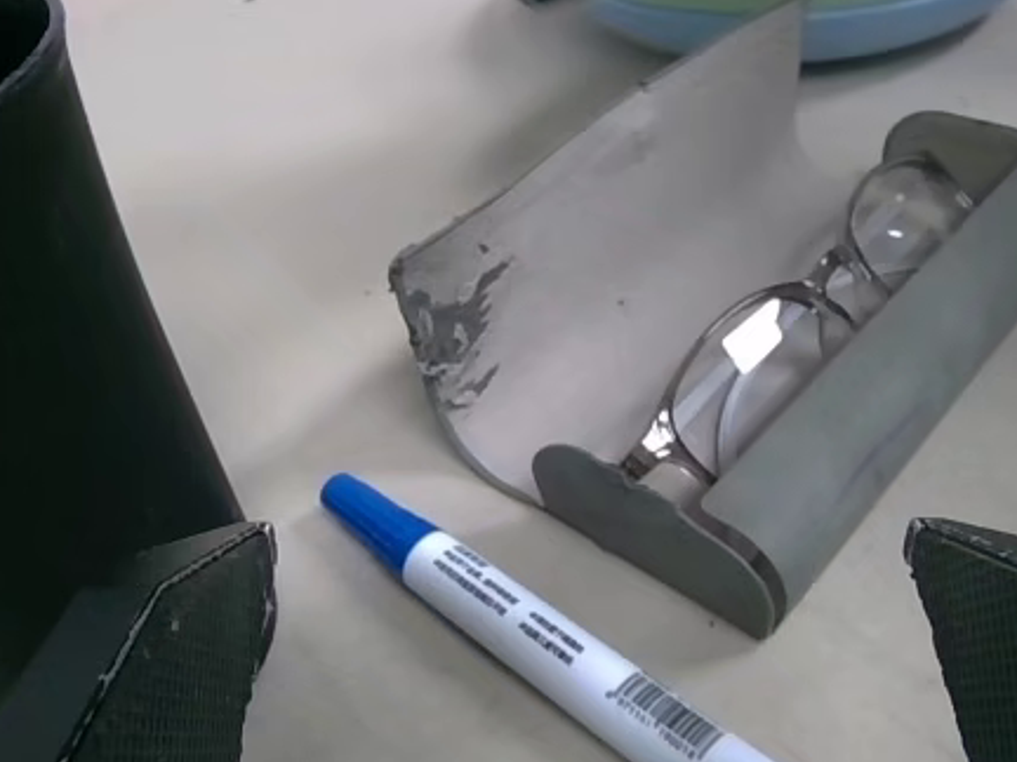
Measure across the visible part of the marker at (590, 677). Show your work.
Actual size ≈ 1.3 cm
Endpoints: (566, 712), (609, 650)
Apparent size = sqrt((609 - 566)^2 + (712 - 650)^2) = 75 px
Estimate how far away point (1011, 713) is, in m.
0.082
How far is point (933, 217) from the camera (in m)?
0.235
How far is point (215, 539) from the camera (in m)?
0.091
